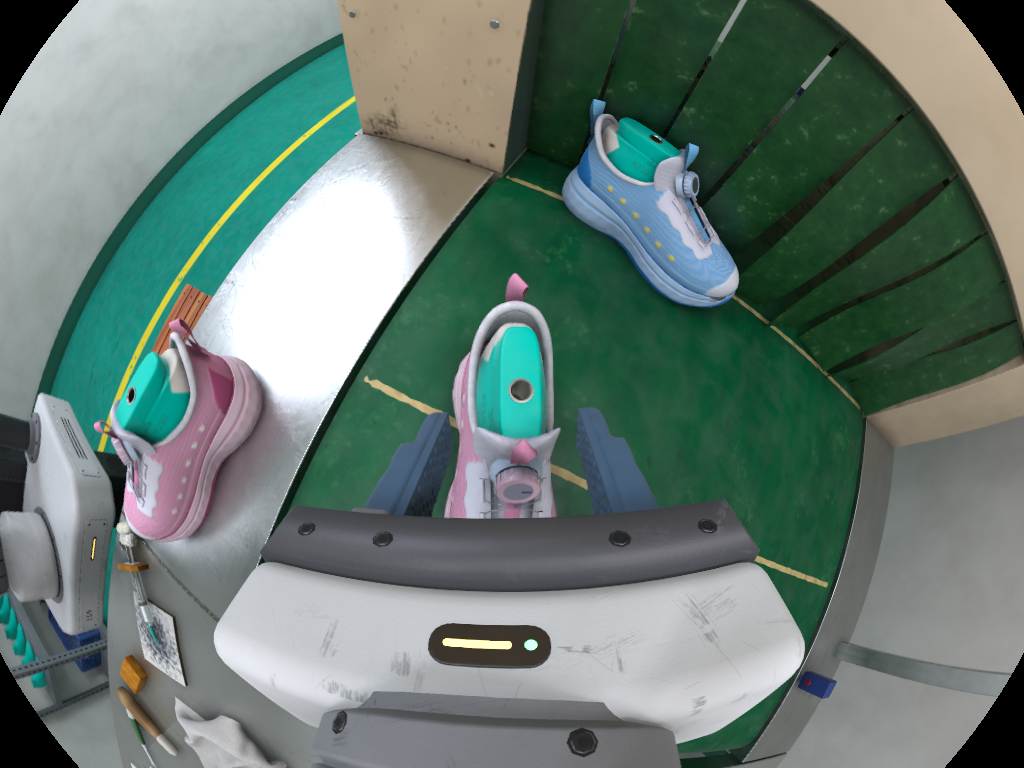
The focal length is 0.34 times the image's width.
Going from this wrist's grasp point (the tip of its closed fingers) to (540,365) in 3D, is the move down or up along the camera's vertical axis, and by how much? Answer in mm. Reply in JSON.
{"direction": "up", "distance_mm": 32}

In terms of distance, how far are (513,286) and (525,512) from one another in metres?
0.150

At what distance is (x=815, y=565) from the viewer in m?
0.317

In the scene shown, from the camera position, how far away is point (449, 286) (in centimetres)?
34.8

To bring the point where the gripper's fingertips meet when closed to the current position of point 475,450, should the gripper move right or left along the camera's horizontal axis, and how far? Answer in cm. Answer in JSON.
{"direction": "left", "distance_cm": 2.4}

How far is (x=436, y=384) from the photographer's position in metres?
0.321

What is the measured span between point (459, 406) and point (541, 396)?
103 millimetres

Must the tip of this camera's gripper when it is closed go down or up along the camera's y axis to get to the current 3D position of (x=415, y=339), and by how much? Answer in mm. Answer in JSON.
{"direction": "up", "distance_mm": 65}

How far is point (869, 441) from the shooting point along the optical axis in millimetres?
374

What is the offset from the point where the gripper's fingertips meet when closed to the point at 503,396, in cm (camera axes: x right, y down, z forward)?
(-0.6, -1.4, 3.3)

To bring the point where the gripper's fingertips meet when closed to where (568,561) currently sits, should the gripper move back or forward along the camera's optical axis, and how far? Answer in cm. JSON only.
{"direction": "back", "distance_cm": 10.2}

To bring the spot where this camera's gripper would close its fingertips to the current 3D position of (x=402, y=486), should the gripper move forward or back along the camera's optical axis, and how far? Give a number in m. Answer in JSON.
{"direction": "back", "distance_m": 0.057}

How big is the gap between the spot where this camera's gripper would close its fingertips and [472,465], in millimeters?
72

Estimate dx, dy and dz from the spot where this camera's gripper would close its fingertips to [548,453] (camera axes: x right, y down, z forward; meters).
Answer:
(0.022, 0.023, 0.053)

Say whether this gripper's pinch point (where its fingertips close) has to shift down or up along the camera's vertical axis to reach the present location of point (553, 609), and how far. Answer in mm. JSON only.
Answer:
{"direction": "down", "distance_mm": 16}

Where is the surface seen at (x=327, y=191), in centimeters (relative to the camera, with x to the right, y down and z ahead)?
(-23.6, -24.6, 35.5)

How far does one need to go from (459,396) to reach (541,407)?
10.5 cm

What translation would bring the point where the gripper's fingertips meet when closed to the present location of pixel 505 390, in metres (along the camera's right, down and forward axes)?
(-0.005, -0.018, 0.034)

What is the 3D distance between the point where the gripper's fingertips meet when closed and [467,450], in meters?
0.079

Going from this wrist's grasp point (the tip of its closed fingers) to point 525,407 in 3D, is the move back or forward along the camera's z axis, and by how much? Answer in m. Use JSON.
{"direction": "forward", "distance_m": 0.033}
